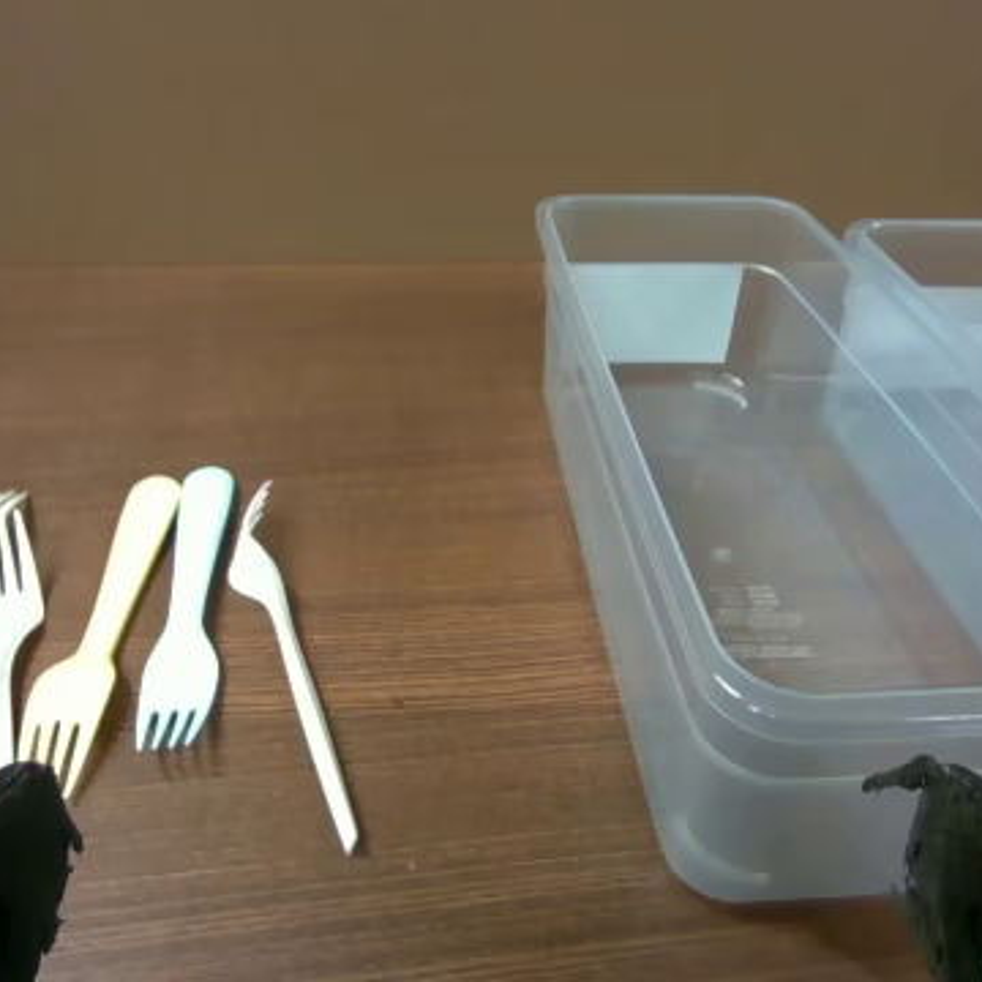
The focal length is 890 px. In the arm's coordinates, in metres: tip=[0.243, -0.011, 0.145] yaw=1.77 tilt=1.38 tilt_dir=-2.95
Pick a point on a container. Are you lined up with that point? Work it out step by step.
Container: pixel (846, 626)
Where the gripper would land if it went straight down: below the picture
Offset right in the picture ≈ 0.142 m
Offset up in the picture ≈ 0.186 m
Picture right, in the arm's axes = (cos(yaw), sin(yaw)) = (cos(1.77), sin(1.77)) = (-0.198, 0.980)
Picture up, in the arm's axes = (-sin(yaw), cos(yaw)) = (-0.980, -0.198)
Move = offset right × picture right + offset up × picture up = 0.142 × (-0.198, 0.980) + 0.186 × (-0.980, -0.198) = (-0.210, 0.102) m
New position = tip + move = (0.243, -0.011) + (-0.210, 0.102) = (0.033, 0.091) m
Length of the move = √((-0.210)² + 0.102²) = 0.233 m
Lined up (within 0.02 m)? 0.233 ≥ 0.02, so no
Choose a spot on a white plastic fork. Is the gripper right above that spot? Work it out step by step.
White plastic fork: pixel (178, 683)
Where the gripper would land if it went straight down: below the picture
Offset right in the picture ≈ -0.100 m
Offset up in the picture ≈ 0.145 m
Picture right, in the arm's axes = (cos(yaw), sin(yaw)) = (cos(1.77), sin(1.77)) = (-0.198, 0.980)
Picture up, in the arm's axes = (-sin(yaw), cos(yaw)) = (-0.980, -0.198)
Move = offset right × picture right + offset up × picture up = -0.100 × (-0.198, 0.980) + 0.145 × (-0.980, -0.198) = (-0.122, -0.127) m
New position = tip + move = (0.243, -0.011) + (-0.122, -0.127) = (0.121, -0.138) m
Length of the move = √((-0.122)² + (-0.127)²) = 0.176 m
Lined up (within 0.02 m)? 0.176 ≥ 0.02, so no
